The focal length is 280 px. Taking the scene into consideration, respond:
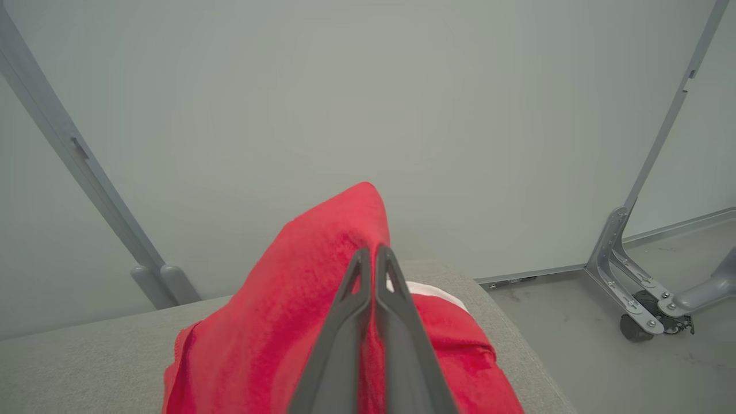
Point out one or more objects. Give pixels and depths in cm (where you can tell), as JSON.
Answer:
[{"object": "garment", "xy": [322, 299]}, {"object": "caster wheel", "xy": [635, 329], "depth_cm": 58.8}, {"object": "metal bracket", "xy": [604, 259], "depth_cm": 65.8}]

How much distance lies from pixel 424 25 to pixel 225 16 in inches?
10.28

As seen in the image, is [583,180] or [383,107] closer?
[383,107]

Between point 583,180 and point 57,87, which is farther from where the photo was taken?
point 583,180

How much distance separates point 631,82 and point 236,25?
23.52 inches

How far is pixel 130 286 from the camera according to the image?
1.902 feet

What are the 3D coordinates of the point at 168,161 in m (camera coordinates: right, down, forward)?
(-0.314, -0.107, 0.444)

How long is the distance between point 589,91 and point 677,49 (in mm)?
145

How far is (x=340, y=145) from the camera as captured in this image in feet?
1.525

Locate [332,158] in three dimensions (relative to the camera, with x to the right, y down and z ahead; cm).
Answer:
(-5.9, -11.9, 47.6)

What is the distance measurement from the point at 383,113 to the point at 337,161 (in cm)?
10.7

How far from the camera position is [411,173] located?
0.504 metres

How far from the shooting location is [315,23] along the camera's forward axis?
1.215 feet

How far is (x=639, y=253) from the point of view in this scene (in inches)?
30.07

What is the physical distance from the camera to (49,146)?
413 mm

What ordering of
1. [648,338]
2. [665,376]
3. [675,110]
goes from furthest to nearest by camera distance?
[648,338] > [665,376] > [675,110]

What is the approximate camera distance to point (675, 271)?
69.7 centimetres

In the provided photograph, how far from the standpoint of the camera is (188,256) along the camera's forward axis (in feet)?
1.810
